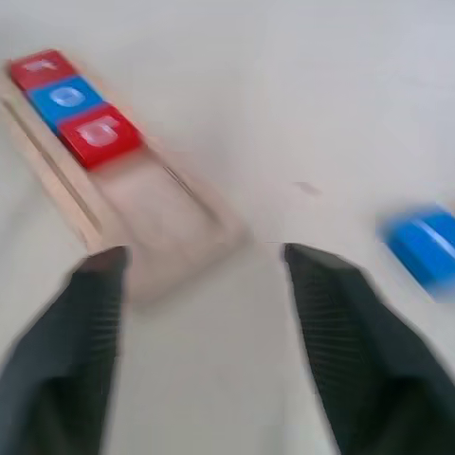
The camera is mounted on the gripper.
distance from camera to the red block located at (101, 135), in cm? 18.1
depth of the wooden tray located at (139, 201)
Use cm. 16.8
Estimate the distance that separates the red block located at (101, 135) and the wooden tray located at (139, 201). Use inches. 1.6
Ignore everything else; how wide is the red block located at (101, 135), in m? 0.032
